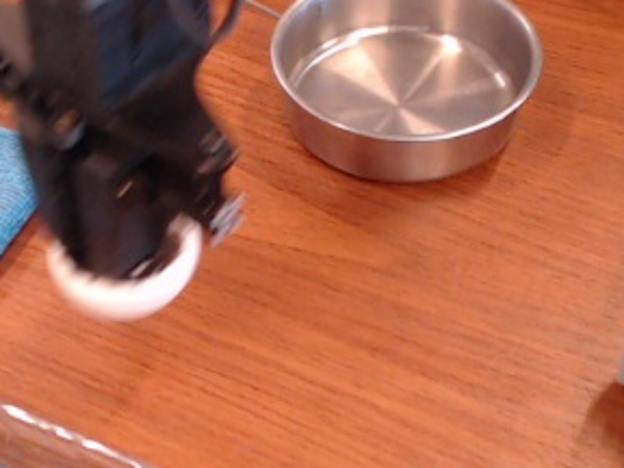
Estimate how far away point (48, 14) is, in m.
0.338
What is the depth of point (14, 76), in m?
0.387
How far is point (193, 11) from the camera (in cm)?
35.6
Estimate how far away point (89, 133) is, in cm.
37.0
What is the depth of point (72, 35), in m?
0.335
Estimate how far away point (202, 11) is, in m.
0.359
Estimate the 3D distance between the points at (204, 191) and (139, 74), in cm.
3.6
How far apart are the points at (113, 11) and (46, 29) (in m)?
0.022
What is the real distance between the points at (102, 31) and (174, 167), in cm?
4.5
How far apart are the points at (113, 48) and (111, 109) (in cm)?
1.7
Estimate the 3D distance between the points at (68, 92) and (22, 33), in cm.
3.1
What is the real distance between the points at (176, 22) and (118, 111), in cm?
2.9
